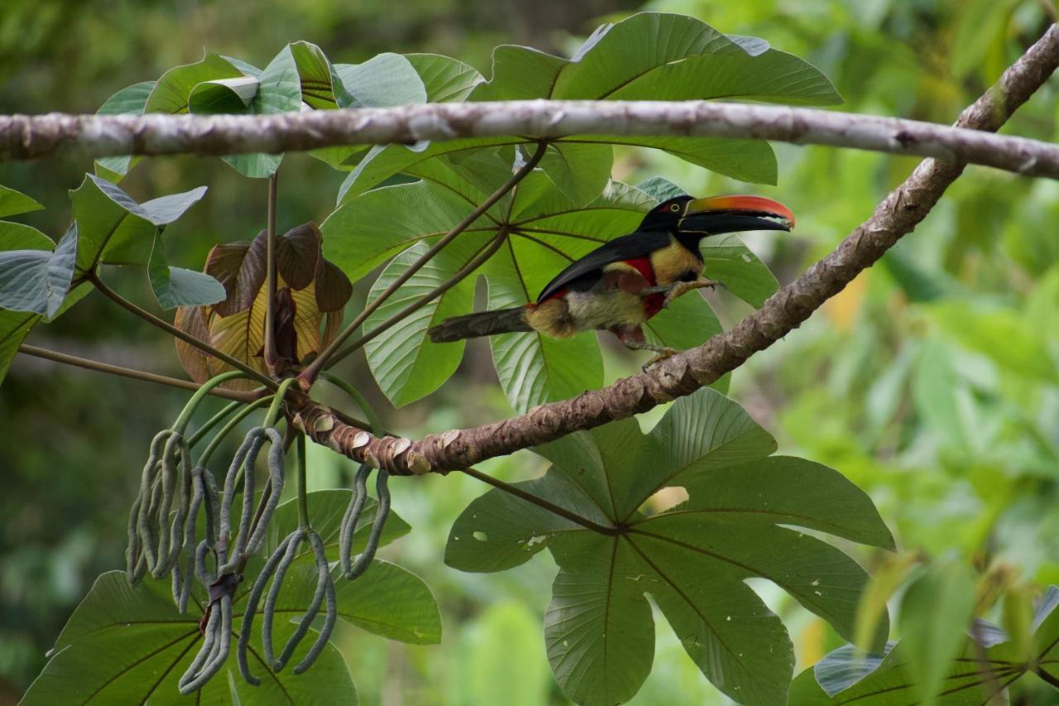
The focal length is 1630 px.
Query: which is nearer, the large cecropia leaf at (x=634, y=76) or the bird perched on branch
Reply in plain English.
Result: Should be the large cecropia leaf.
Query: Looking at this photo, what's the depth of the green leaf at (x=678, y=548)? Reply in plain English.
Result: Looks like 1.78 m.
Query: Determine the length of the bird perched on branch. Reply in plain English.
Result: Probably 0.43 m.
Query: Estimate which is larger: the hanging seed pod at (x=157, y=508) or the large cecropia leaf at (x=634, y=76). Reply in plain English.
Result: the large cecropia leaf
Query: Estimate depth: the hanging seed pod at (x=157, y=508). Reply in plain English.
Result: Around 1.63 m.
